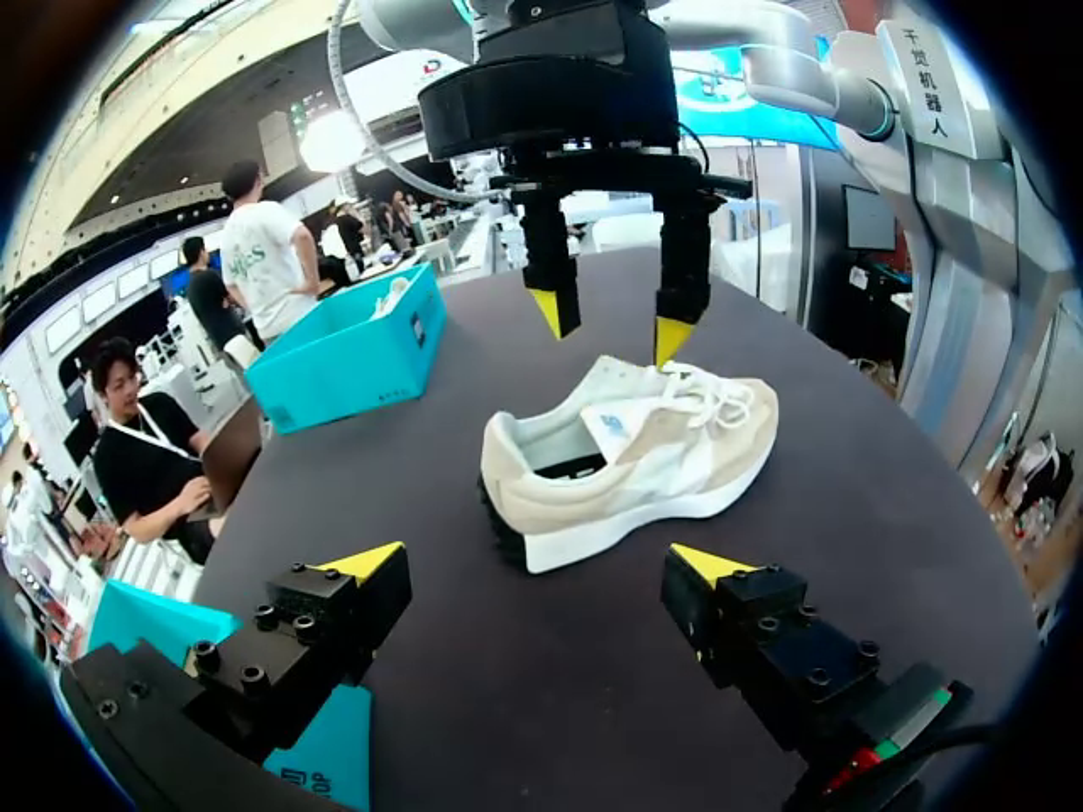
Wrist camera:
Moving the shoe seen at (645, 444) over to the teal box seen at (344, 362) requires a horizontal shift in the frame to the left.
To place the tongue at the teal box seen at (344, 362), the robot would have to move it horizontally to the left in the image.
depth from camera, the shoe vs the teal box seen at (344, 362): closer
In terms of distance from the viewer, the teal box seen at (344, 362) is, compared with the tongue, farther.
